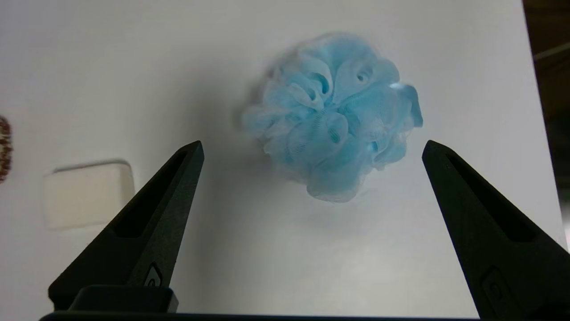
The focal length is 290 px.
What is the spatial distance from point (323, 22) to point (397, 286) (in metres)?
0.303

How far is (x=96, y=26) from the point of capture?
1.093 ft

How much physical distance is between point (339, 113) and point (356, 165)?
0.139 feet

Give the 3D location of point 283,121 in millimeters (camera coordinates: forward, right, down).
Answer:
(231, -3, -34)

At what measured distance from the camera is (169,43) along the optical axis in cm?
33.1

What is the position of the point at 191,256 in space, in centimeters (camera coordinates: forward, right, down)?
(30.9, -10.2, 9.8)

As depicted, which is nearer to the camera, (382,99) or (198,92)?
(382,99)

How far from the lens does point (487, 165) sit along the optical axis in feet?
1.039

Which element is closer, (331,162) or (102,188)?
(331,162)

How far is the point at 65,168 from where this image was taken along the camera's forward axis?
0.318 m

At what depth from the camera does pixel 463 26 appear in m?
0.331

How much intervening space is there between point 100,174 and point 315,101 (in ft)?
0.751

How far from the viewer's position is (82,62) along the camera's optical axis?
1.080ft

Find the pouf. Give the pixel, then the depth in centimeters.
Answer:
[334,112], 22.1 centimeters

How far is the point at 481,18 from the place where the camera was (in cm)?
33.2

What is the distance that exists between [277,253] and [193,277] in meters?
0.093

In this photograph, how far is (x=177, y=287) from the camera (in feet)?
1.004
